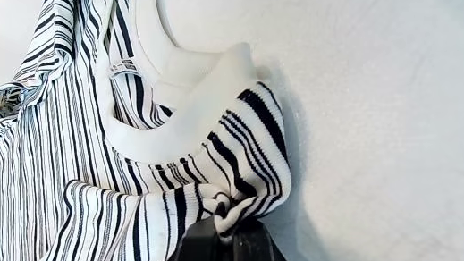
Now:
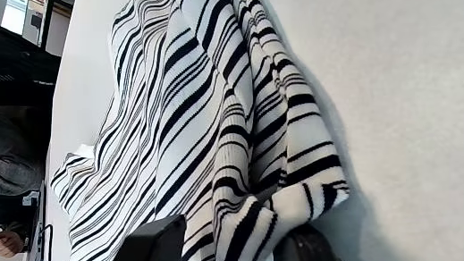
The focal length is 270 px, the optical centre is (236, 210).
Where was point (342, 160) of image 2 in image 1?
moved
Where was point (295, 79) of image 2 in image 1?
moved
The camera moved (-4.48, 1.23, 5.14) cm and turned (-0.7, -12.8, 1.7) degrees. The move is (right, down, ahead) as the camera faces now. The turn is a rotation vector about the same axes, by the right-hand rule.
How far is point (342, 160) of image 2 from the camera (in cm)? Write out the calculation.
Same point in image 1: it moved, so can't triangulate
Depth ≈ 8.7 cm
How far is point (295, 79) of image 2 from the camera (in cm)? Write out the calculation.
Same point in image 1: it moved, so can't triangulate
Depth ≈ 10.2 cm
